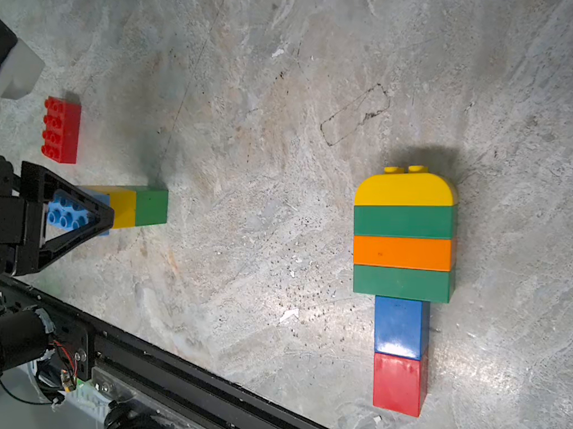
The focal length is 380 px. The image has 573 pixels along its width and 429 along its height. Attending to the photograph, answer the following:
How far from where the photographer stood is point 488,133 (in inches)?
9.77

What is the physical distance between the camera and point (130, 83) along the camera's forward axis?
1.333ft

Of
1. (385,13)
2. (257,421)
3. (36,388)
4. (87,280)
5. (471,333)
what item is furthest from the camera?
(36,388)

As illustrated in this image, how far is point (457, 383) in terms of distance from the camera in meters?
0.261

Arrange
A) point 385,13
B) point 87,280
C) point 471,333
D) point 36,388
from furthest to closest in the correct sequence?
point 36,388 > point 87,280 > point 385,13 > point 471,333

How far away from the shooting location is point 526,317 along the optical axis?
0.240m

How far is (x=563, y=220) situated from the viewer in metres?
0.229

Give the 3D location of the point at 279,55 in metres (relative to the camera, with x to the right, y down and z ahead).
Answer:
(-0.005, -0.118, 0.320)

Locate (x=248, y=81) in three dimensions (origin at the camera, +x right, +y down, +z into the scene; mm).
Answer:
(-32, -104, 336)

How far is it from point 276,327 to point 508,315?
0.183m

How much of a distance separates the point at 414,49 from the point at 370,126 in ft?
0.176

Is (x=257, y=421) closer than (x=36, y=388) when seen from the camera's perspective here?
Yes

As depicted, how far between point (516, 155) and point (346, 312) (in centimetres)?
15.6

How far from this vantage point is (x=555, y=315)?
0.232 metres

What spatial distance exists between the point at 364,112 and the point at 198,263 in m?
0.205

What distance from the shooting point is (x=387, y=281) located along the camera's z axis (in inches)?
9.92

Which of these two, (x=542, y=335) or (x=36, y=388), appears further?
(x=36, y=388)

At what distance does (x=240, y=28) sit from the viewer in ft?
1.106

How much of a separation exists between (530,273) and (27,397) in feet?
2.190

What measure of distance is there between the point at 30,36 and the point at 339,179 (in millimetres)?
434

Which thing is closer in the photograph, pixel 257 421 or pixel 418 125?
pixel 418 125

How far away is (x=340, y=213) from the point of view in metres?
0.300

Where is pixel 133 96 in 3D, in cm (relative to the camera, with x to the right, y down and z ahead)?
(-15.7, -11.1, 40.5)
